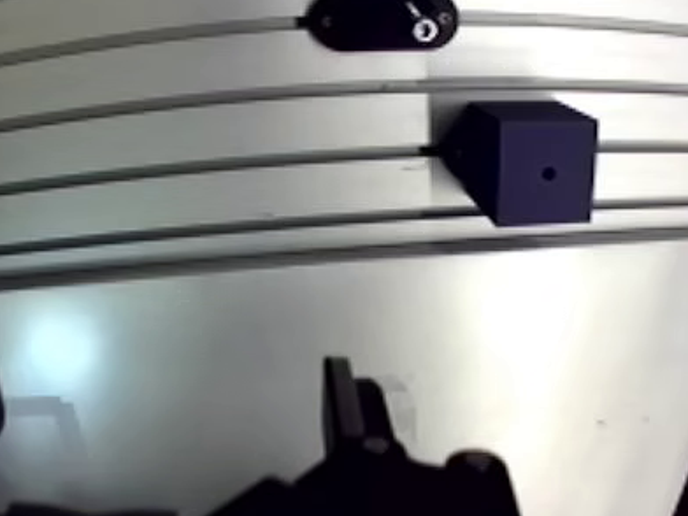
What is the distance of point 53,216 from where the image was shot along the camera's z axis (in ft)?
1.58

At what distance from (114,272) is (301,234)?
0.15 metres

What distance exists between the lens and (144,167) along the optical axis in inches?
19.03

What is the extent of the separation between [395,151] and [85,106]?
23.2 cm

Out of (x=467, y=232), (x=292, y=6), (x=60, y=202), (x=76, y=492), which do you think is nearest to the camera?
(x=292, y=6)

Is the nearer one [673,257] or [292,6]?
[292,6]

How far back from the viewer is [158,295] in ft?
1.66

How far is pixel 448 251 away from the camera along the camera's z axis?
529 mm

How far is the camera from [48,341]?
50.9 cm

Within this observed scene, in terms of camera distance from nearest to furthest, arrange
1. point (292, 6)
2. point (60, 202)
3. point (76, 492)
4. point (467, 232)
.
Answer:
point (292, 6)
point (60, 202)
point (467, 232)
point (76, 492)

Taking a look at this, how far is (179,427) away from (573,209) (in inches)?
14.53

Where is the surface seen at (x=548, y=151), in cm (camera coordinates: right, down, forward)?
(13.9, -7.2, 43.7)

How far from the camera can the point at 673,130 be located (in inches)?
20.38

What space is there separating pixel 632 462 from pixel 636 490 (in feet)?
0.16

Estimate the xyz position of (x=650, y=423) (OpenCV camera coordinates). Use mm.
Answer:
(317, 164, 624)

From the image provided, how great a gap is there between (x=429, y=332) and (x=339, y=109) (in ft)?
0.65

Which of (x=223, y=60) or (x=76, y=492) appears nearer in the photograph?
(x=223, y=60)

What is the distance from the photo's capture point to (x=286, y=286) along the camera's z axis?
51.9 centimetres

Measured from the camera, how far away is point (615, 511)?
675mm

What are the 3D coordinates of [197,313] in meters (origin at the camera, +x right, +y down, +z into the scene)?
(-0.115, 0.043, 0.519)

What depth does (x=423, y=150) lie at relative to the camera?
508mm

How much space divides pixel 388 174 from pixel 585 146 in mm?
149

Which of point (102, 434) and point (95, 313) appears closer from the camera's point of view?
point (95, 313)
